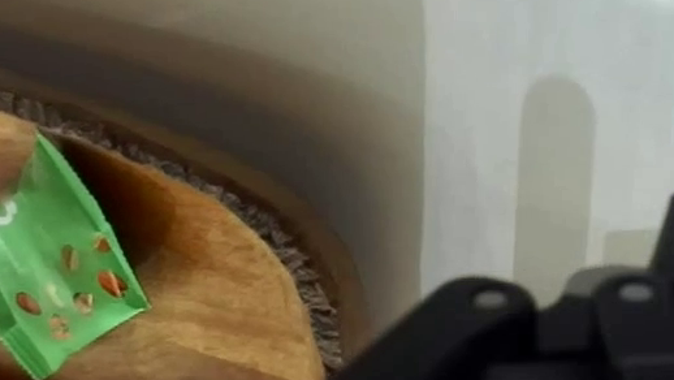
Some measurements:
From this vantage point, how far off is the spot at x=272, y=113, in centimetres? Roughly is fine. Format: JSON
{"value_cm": 41}
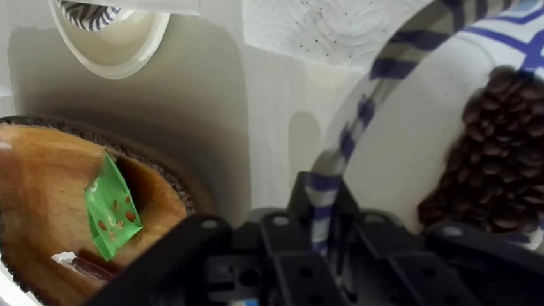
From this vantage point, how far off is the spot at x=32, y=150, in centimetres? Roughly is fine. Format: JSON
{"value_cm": 59}
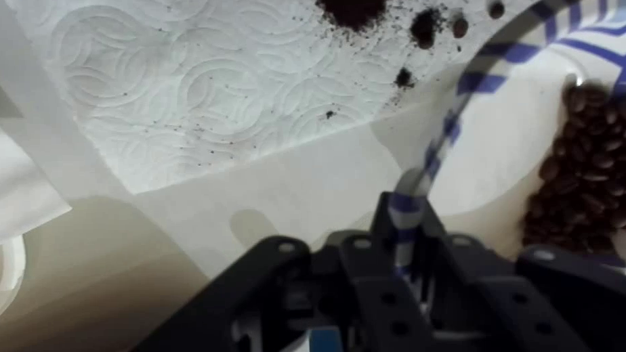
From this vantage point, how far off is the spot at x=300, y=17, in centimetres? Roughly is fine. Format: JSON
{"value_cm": 29}
